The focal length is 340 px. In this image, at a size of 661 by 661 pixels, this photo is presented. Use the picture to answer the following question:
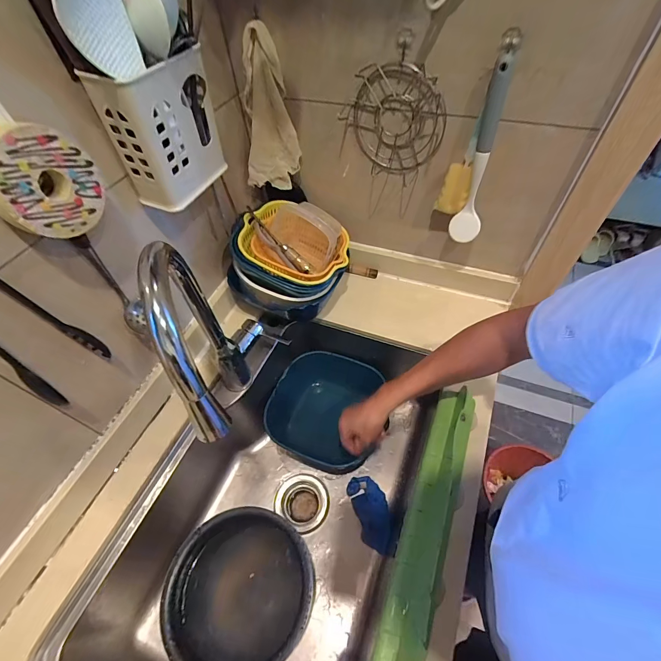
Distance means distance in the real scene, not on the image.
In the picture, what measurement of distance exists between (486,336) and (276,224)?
480mm

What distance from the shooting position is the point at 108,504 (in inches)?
21.35

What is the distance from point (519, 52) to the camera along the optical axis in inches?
17.27

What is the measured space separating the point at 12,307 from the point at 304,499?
62.3 centimetres

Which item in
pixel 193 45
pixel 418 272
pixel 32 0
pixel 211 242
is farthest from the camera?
pixel 418 272

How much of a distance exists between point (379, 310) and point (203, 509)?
57.8 cm

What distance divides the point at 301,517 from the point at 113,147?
0.73 m

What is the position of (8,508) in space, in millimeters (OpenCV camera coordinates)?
(-424, 236, 442)

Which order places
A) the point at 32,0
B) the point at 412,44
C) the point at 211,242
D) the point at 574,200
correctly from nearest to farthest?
1. the point at 32,0
2. the point at 412,44
3. the point at 574,200
4. the point at 211,242

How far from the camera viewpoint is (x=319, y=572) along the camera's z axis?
623 mm

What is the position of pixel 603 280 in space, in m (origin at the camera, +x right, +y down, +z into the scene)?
(0.249, -0.045, 0.307)

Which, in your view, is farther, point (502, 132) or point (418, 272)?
point (418, 272)

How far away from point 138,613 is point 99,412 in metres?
0.38

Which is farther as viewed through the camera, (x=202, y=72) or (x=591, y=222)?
(x=591, y=222)

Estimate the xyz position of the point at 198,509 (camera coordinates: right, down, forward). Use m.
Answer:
(-0.283, 0.388, 0.715)

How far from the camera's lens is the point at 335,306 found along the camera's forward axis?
75.3cm

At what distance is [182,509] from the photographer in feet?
2.29

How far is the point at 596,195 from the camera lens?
53.3 centimetres

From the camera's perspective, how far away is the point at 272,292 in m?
0.66

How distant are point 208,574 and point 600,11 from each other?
983 millimetres

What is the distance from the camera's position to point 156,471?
577 mm

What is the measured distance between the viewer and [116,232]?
19.74 inches

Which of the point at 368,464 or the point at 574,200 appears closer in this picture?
the point at 574,200
